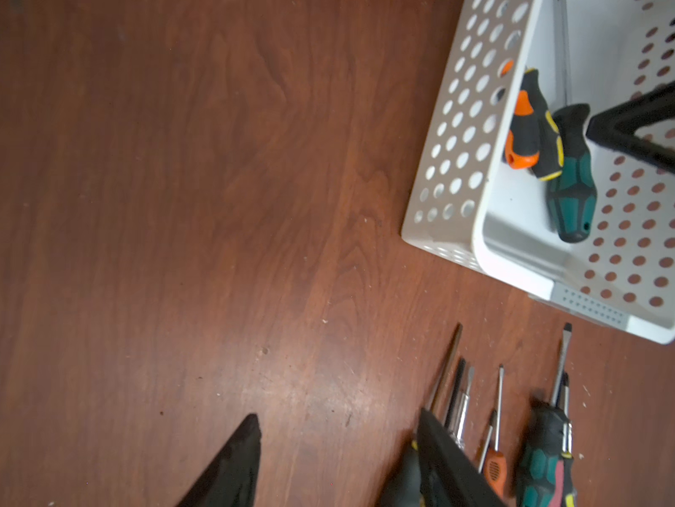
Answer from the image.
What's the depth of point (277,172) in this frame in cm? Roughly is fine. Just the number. 19
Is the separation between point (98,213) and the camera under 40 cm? yes
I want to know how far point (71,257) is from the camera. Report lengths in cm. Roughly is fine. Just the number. 16
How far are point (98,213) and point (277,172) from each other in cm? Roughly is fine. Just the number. 10
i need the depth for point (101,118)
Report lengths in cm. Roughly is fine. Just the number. 16
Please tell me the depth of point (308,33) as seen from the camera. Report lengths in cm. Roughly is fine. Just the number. 19
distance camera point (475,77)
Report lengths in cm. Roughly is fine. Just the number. 18
